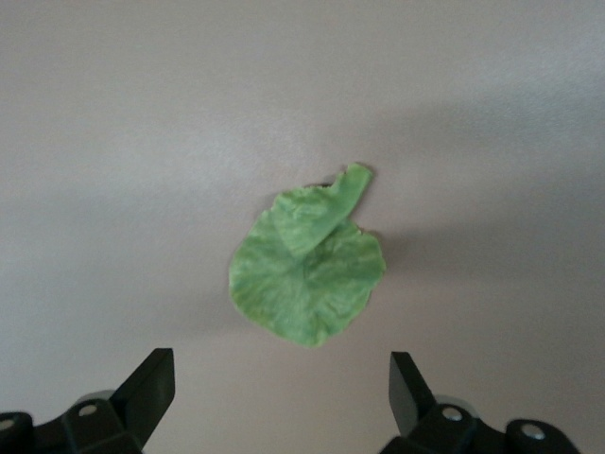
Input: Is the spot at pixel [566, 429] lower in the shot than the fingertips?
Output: yes
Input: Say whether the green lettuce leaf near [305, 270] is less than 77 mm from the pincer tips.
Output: no
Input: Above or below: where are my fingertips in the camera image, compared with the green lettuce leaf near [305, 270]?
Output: below
